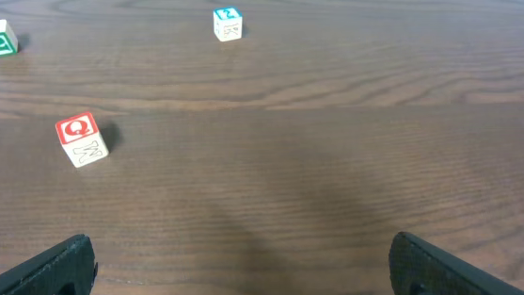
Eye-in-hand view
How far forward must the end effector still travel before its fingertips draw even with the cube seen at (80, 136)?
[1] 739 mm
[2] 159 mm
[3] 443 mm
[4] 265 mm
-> [2]
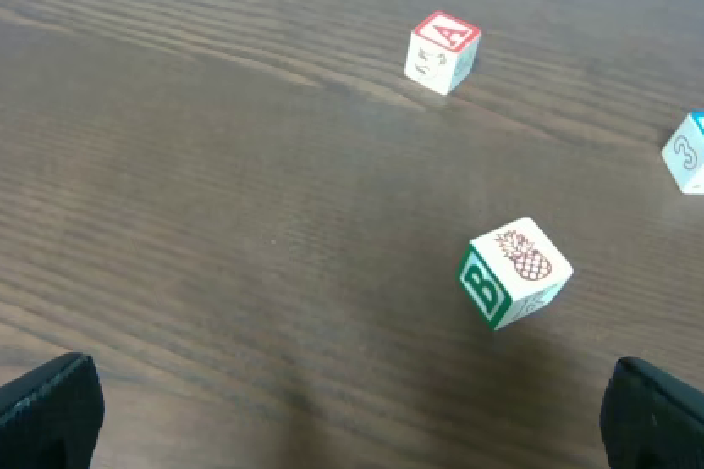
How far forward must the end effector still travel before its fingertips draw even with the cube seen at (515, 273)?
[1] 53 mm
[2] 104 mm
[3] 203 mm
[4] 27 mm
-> [2]
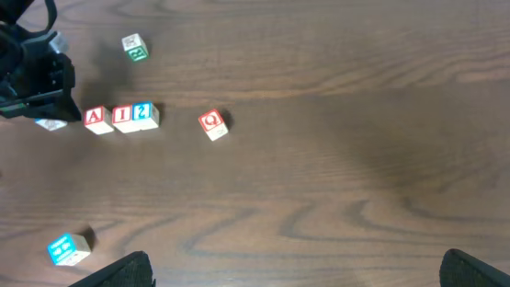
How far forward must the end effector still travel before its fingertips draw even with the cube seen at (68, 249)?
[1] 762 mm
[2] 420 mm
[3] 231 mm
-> [3]
